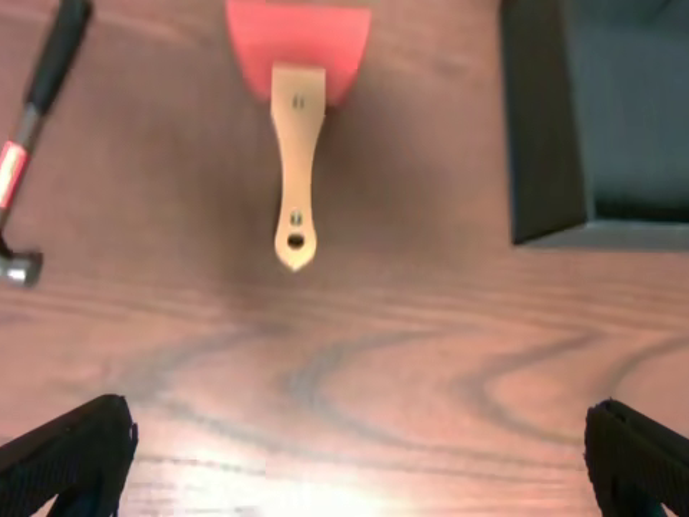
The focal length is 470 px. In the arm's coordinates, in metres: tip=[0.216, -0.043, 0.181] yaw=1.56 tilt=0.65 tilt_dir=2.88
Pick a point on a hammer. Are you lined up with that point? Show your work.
Hammer: pixel (7, 173)
Where the gripper would land if lowered vertically: (298, 368)
Gap right in the image ≈ -0.168 m
Gap up in the image ≈ 0.107 m
Image right, in the arm's axes = (cos(yaw), sin(yaw)) = (cos(1.56), sin(1.56)) = (0.011, 1.000)
Image up, in the arm's axes = (-sin(yaw), cos(yaw)) = (-1.000, 0.011)
Move = gap right × image right + gap up × image up = -0.168 × (0.011, 1.000) + 0.107 × (-1.000, 0.011) = (-0.109, -0.167) m
Target = tip + move = (0.216, -0.043) + (-0.109, -0.167) = (0.107, -0.210) m
Length of the move = √((-0.109)² + (-0.167)²) = 0.199 m
Lined up (within 0.02 m)? 0.199 ≥ 0.02, so no
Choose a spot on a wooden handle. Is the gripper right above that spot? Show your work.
Wooden handle: pixel (296, 129)
Where the gripper would land if lowered vertically: (298, 368)
Gap right in the image ≈ -0.008 m
Gap up in the image ≈ 0.146 m
Image right, in the arm's axes = (cos(yaw), sin(yaw)) = (cos(1.56), sin(1.56)) = (0.011, 1.000)
Image up, in the arm's axes = (-sin(yaw), cos(yaw)) = (-1.000, 0.011)
Move = gap right × image right + gap up × image up = -0.008 × (0.011, 1.000) + 0.146 × (-1.000, 0.011) = (-0.146, -0.006) m
Target = tip + move = (0.216, -0.043) + (-0.146, -0.006) = (0.070, -0.049) m
Length of the move = √((-0.146)² + (-0.006)²) = 0.146 m
Lined up (within 0.02 m)? 0.146 ≥ 0.02, so no
